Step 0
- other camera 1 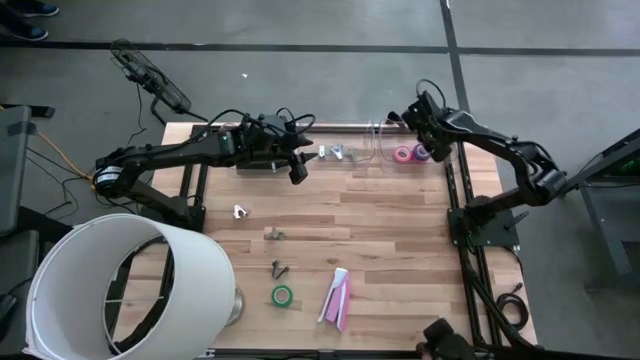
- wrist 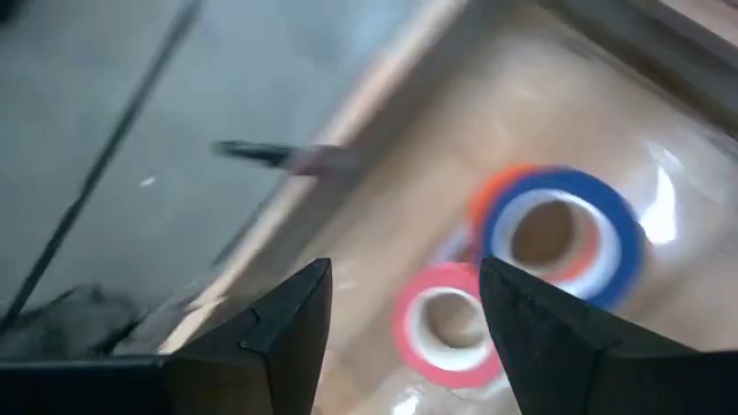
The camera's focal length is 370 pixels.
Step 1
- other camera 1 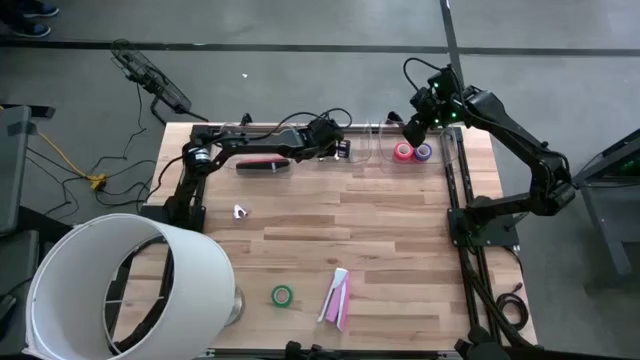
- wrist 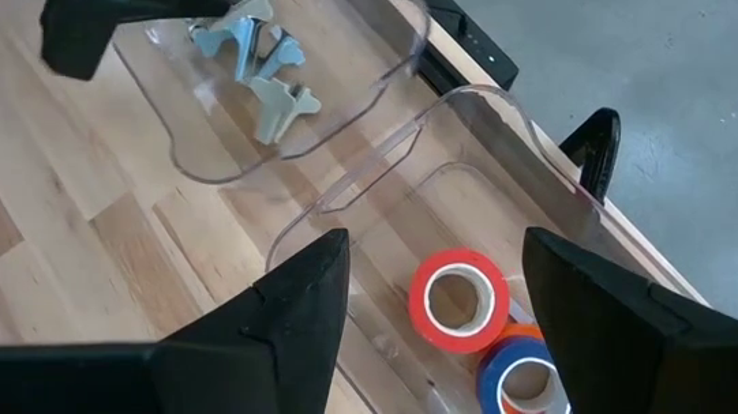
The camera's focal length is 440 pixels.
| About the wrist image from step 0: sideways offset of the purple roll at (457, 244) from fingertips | Right by 3.7 cm |
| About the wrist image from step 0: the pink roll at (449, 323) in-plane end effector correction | Right by 3.3 cm / down by 8.5 cm |
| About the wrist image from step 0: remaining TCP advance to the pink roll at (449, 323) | 8.6 cm |
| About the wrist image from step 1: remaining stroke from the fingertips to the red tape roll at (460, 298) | 16.4 cm |
